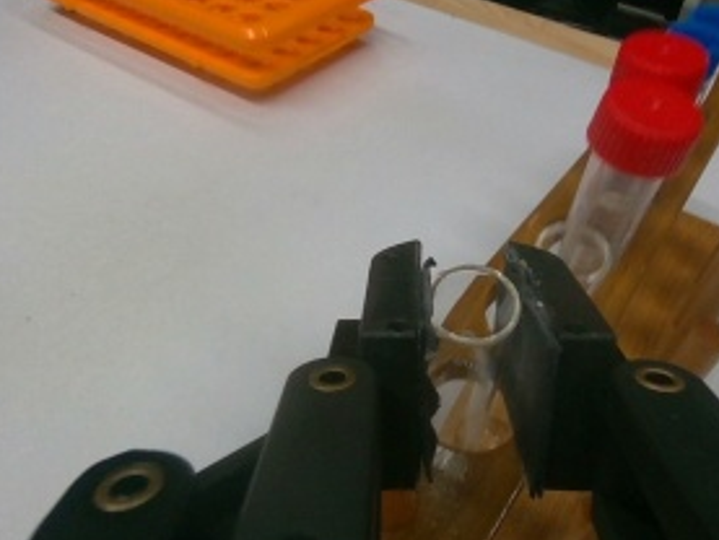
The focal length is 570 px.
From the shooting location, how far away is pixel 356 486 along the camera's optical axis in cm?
5.5

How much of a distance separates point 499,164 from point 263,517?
28.8 centimetres

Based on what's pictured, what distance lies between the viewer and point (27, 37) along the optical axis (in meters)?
0.422

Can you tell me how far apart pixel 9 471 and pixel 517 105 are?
1.061 ft

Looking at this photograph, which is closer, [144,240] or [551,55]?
[144,240]

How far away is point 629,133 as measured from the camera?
106 millimetres

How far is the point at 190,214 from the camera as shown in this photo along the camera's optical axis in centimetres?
28.6

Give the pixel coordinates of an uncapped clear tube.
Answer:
(471,331)

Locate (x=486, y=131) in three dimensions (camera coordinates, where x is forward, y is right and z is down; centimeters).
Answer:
(33.7, 7.8, -8.5)

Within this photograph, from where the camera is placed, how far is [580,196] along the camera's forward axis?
12.8cm

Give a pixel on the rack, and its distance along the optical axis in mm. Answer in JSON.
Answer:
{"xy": [670, 273], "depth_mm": 233}

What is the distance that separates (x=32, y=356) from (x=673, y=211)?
0.772ft

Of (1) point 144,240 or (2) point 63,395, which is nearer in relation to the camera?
(2) point 63,395

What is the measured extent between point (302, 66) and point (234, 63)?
0.043 m

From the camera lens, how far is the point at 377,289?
89 millimetres

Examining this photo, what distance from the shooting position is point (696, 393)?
6.5 centimetres

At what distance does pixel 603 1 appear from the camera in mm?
1563

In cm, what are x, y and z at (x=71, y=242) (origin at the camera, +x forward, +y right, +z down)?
(27.4, -13.3, -1.3)

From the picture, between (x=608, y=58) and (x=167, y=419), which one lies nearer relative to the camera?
(x=167, y=419)
